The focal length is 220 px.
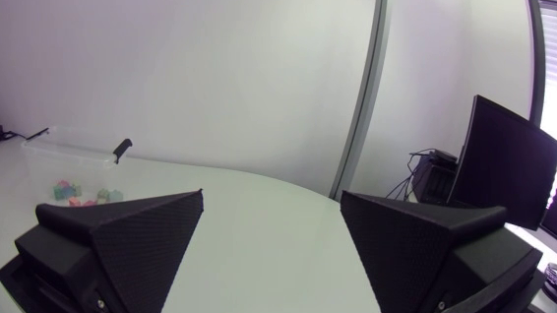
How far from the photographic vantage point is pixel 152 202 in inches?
2.60

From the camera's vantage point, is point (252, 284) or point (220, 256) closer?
point (252, 284)

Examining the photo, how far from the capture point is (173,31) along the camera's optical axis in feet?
2.110

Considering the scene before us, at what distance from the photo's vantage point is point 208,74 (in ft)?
2.460

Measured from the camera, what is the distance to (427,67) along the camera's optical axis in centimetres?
107.6

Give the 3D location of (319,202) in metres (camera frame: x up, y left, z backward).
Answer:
(-0.166, -0.147, -0.788)

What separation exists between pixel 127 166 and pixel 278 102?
632 millimetres

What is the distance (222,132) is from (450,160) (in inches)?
41.79

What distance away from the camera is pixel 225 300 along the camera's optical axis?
33.7 cm

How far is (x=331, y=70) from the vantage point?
889mm

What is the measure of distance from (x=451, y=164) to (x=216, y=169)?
1.089m

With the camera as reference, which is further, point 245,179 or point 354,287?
point 245,179

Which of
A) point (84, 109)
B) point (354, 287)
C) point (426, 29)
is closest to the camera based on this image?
point (354, 287)

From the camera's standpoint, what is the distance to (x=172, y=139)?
0.796 metres

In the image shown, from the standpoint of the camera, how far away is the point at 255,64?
79.0 cm

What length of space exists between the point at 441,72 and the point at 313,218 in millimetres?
1304

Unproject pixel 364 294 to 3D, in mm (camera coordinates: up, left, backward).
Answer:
(-307, -188, -397)

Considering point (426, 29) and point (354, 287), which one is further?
point (426, 29)

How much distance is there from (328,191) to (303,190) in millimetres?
309

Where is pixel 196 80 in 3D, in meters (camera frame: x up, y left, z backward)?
(0.275, 0.300, -0.744)

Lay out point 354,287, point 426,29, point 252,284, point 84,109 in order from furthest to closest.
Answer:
point 426,29
point 84,109
point 354,287
point 252,284

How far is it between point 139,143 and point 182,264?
0.574 meters

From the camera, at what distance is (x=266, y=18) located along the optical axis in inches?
28.74
